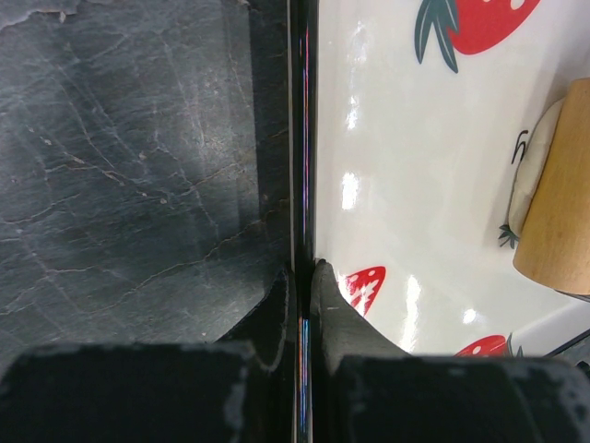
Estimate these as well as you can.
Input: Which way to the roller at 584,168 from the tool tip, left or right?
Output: Right.
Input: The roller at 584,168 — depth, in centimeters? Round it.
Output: Around 18 cm.
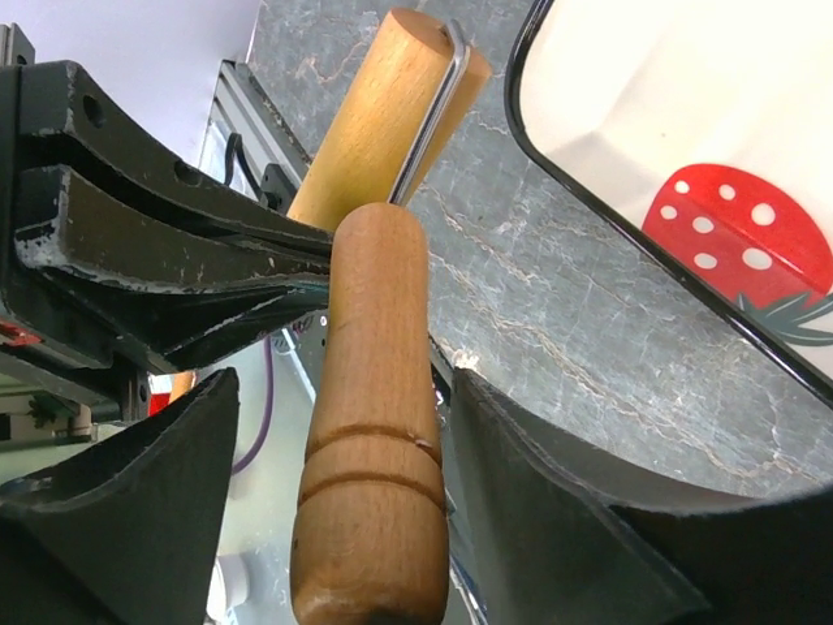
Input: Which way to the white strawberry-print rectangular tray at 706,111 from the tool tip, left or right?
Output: Right.
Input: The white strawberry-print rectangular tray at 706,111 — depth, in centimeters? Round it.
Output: Around 21 cm.
